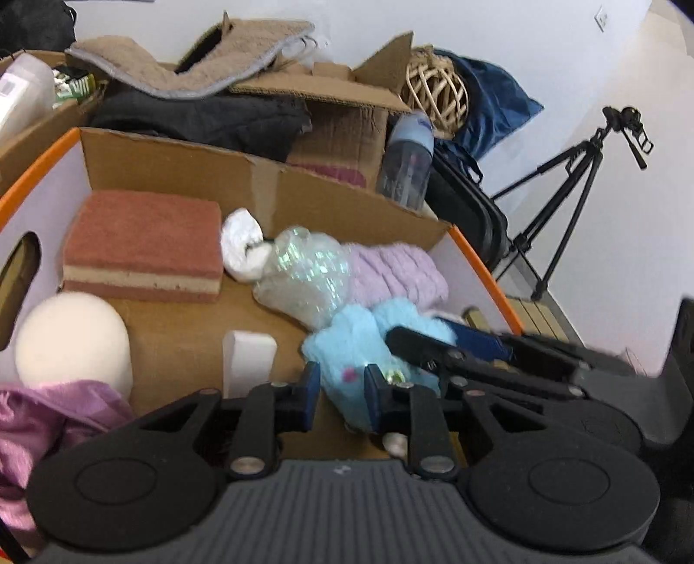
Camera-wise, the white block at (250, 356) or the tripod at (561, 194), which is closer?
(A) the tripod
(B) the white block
(B) the white block
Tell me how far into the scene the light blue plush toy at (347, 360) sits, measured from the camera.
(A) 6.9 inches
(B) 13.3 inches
(A) 6.9 inches
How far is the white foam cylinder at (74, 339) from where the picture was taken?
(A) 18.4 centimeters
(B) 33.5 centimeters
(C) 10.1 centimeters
(C) 10.1 centimeters
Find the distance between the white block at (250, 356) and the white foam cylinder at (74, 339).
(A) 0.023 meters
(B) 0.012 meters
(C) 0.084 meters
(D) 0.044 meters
(C) 0.084 meters
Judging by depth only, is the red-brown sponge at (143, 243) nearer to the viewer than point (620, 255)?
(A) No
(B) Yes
(B) Yes
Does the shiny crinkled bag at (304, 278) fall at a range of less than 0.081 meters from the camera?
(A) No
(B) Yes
(A) No
